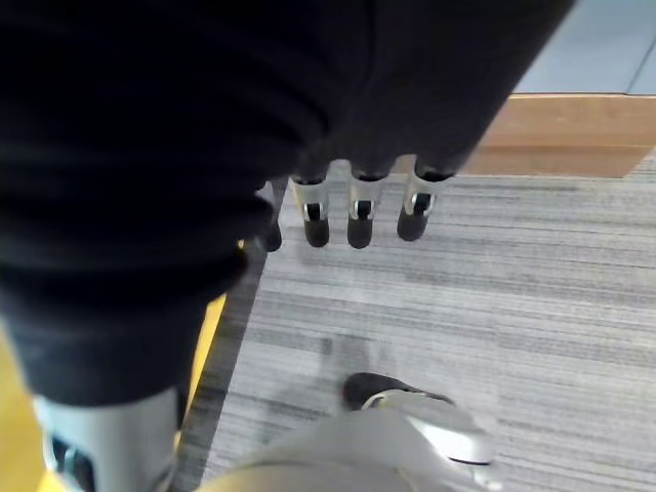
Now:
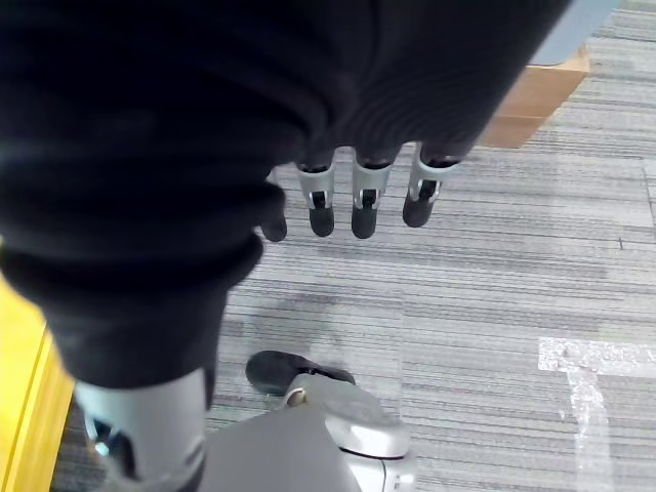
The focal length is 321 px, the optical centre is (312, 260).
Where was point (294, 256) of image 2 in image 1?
[381, 281]
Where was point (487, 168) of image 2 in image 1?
[587, 198]
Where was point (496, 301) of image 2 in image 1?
[606, 338]
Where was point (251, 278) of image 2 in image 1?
[340, 299]
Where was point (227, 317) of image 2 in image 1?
[315, 334]
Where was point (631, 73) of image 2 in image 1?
out of view
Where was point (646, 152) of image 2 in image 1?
out of view
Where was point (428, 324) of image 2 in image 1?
[527, 357]
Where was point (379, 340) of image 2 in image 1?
[471, 371]
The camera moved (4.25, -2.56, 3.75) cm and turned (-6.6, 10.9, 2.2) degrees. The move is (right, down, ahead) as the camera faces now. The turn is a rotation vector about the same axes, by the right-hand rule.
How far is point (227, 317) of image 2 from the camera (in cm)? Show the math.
In image 1: (315, 334)
Lens distortion: small
Corrected for the turn = (315, 334) rotated by (6.6, -10.9, -2.2) degrees = (256, 298)
Parallax in x = 256 - 227 = 29 px
Pixels from centre = 256 - 312 = -56 px
Depth = (focal length × move right - pixels from centre × move ahead) / parallax = (321 × 4.25 - (-56) × 3.75) / 29 = (1364.25 - (-210)) / 29 = 1574.25 / 29 = 54.3 cm
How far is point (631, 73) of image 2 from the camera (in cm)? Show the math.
In image 1: out of view, so can't triangulate
Depth by eye ≈ 59.3 cm
